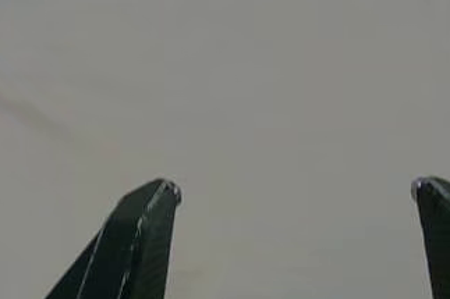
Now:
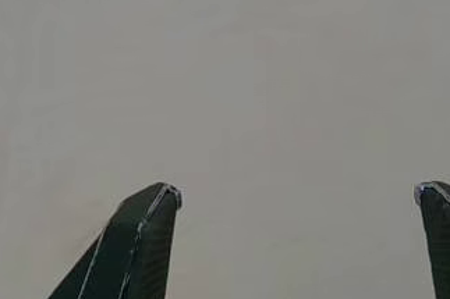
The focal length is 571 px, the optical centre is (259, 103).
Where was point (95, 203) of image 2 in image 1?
[181, 257]
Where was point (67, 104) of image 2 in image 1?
[171, 146]
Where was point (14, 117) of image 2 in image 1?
[127, 141]
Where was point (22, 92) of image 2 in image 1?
[136, 116]
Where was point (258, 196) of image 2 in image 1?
out of view
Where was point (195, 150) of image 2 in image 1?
[265, 240]
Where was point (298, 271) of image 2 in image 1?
out of view
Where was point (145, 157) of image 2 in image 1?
[226, 229]
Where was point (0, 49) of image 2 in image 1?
[121, 55]
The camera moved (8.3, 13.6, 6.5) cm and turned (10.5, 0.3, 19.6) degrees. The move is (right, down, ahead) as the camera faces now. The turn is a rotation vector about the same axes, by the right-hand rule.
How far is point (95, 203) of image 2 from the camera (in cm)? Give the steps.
In image 1: (181, 257)
Lens distortion: small
Without the rotation = (181, 257) rotated by (-10.5, -0.3, -19.6) degrees = (251, 394)
Disparity in y = 394 - 203 = 191 px
Pixels from centre = 394 - 103 = 291 px
Depth = (focal length × move down - pixels from centre × move ahead) / disparity = (571 × 13.6 - 291 × 6.5) / 191 = (7765.6 - 1891.5) / 191 = 5874.1 / 191 = 30.8 cm
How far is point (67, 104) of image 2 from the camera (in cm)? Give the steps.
In image 1: (171, 146)
Lens distortion: small
Without the rotation = (171, 146) rotated by (-10.5, -0.3, -19.6) degrees = (203, 281)
Disparity in y = 281 - 104 = 177 px
Pixels from centre = 281 - 103 = 178 px
Depth = (focal length × move down - pixels from centre × move ahead) / disparity = (571 × 13.6 - 178 × 6.5) / 177 = (7765.6 - 1157) / 177 = 6608.6 / 177 = 37.3 cm
